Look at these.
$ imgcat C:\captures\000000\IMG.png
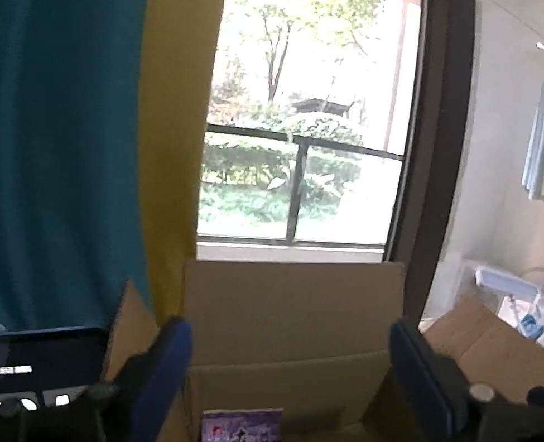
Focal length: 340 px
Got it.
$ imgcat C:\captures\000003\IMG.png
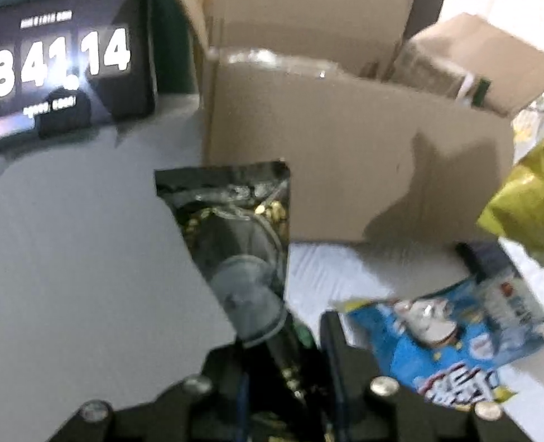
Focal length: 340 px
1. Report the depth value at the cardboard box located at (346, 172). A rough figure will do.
22 cm
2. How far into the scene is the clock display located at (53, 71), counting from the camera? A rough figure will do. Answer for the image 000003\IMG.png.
29 cm
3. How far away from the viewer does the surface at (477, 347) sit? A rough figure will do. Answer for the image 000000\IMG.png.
32 cm
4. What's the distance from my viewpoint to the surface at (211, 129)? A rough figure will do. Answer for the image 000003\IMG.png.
19 cm
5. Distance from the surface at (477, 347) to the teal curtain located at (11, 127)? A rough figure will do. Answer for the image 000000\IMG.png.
52 cm
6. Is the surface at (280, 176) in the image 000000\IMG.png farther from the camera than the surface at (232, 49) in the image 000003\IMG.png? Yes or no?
yes
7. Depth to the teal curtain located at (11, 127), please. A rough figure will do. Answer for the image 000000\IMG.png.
22 cm
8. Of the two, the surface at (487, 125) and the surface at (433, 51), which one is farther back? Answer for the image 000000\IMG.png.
the surface at (487, 125)
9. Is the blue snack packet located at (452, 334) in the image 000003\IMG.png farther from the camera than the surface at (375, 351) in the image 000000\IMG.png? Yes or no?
no
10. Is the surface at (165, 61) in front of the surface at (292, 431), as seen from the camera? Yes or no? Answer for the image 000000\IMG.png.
yes
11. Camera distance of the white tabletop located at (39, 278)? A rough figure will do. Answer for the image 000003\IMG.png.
20 cm
